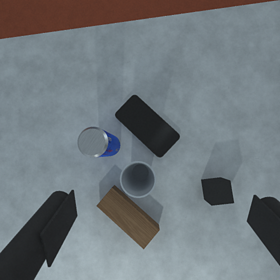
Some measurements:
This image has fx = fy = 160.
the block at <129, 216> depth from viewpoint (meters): 0.363
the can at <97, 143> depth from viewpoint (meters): 0.273
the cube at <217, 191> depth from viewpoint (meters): 0.342
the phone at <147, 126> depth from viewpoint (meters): 0.398
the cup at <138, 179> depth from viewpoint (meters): 0.394
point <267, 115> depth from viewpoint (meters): 0.395
